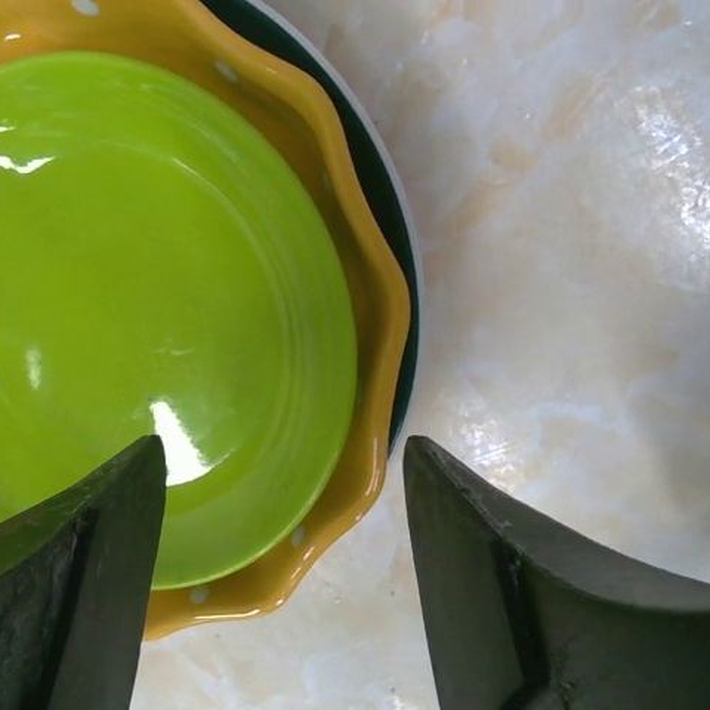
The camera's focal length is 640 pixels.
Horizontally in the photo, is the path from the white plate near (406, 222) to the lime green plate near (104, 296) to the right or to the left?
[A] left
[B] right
A

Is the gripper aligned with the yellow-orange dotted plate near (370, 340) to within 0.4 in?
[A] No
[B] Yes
A

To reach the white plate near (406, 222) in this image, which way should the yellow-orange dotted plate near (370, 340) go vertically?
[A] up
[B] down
A

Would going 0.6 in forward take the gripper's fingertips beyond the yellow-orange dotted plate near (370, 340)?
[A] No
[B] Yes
A

